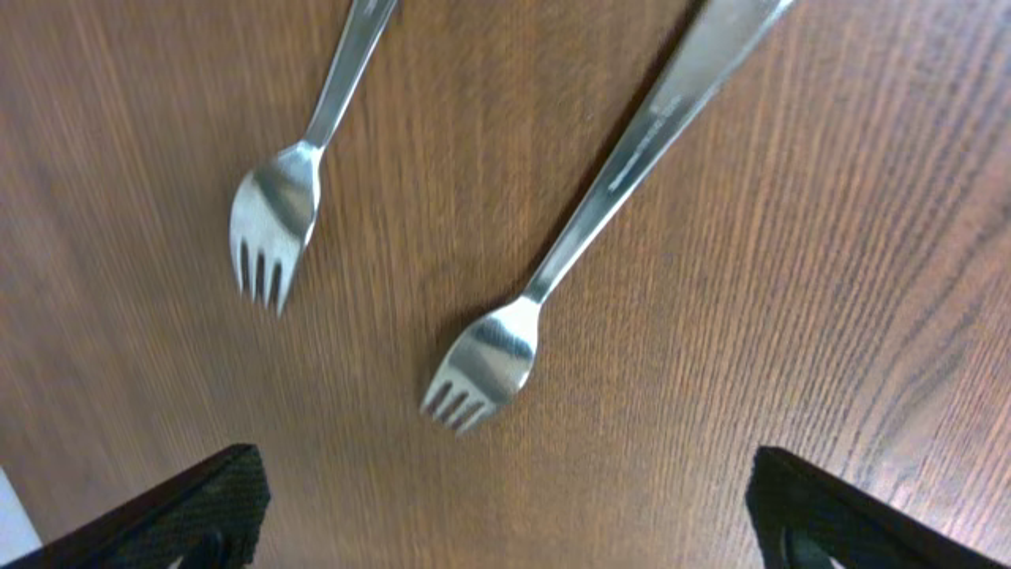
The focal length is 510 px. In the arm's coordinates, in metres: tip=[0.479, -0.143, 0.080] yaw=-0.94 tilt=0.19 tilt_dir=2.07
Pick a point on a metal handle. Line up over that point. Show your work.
Metal handle: pixel (732, 24)
Where the gripper would land: (550, 291)
Offset right in the picture ~ 0.044 m
Offset up in the picture ~ 0.079 m
Picture right, in the arm's axes = (cos(yaw), sin(yaw)) = (cos(-0.94), sin(-0.94)) = (0.590, -0.808)
Picture up, in the arm's axes = (-sin(yaw), cos(yaw)) = (0.808, 0.590)
Move = offset right * picture right + offset up * picture up = 0.044 * (0.590, -0.808) + 0.079 * (0.808, 0.590) = (0.090, 0.011) m
Target = tip + move = (0.479, -0.143) + (0.090, 0.011) = (0.569, -0.132) m
Length of the move = sqrt(0.090**2 + 0.011**2) = 0.091 m
Lined up to begin with (within 0.02 m)? 0.091 >= 0.02, so no
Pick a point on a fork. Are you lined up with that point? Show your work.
Fork: pixel (485, 365)
Where the gripper would land: (550, 291)
Offset right in the picture ~ -0.020 m
Offset up in the picture ~ -0.027 m
Picture right, in the arm's axes = (cos(yaw), sin(yaw)) = (cos(-0.94), sin(-0.94)) = (0.590, -0.808)
Picture up, in the arm's axes = (-sin(yaw), cos(yaw)) = (0.808, 0.590)
Move = offset right * picture right + offset up * picture up = -0.020 * (0.590, -0.808) + (-0.027) * (0.808, 0.590) = (-0.034, 0.000) m
Target = tip + move = (0.479, -0.143) + (-0.034, 0.000) = (0.445, -0.143) m
Length of the move = sqrt((-0.034)**2 + 0.000**2) = 0.034 m
Lined up (within 0.02 m)? 0.034 >= 0.02, so no
